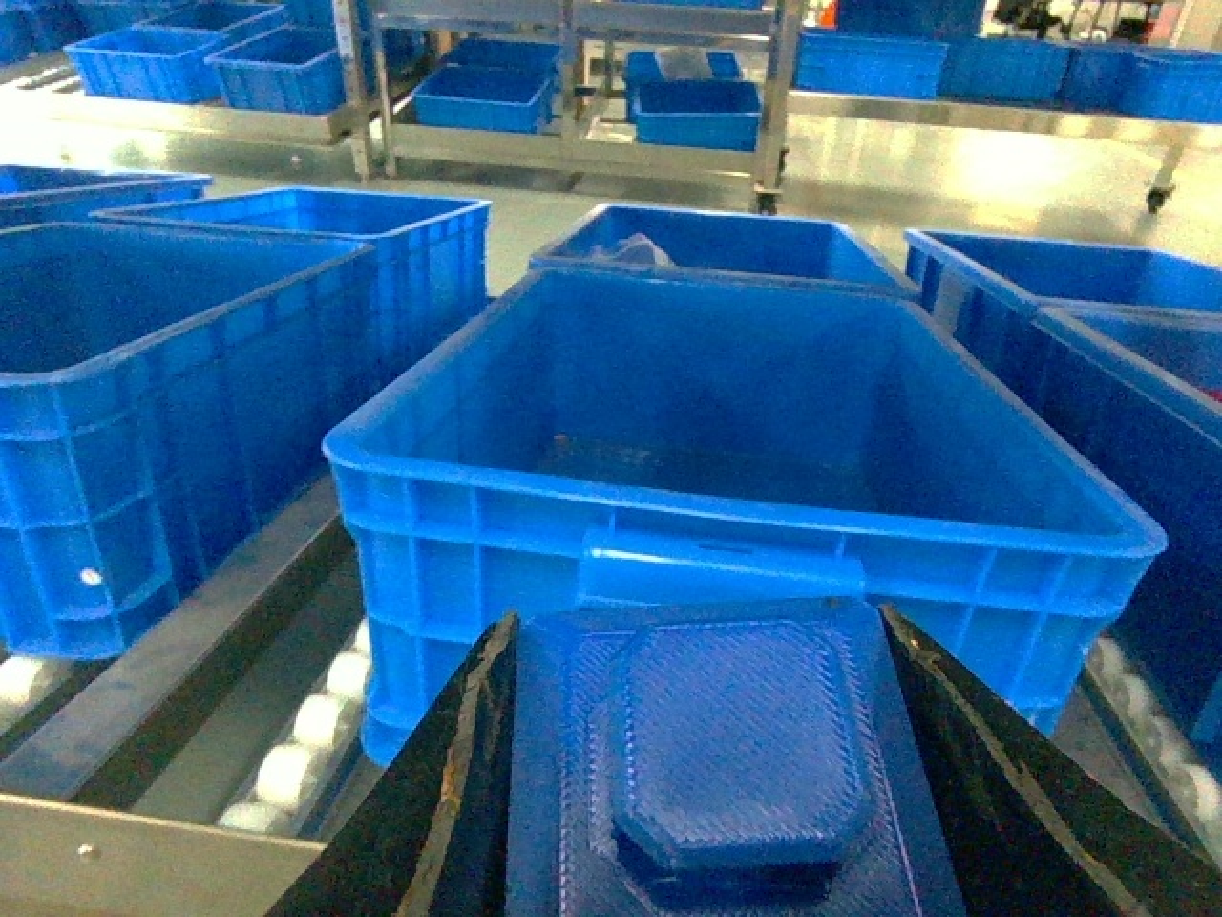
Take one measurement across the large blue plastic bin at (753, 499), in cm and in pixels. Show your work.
Physical span ≈ 30.5 cm
Endpoints: (343, 506), (1122, 494)
Apparent span = √((1122 - 343)² + (506 - 494)²) = 779 px
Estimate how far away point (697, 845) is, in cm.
6.6
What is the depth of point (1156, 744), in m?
0.428
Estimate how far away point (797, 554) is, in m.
0.276
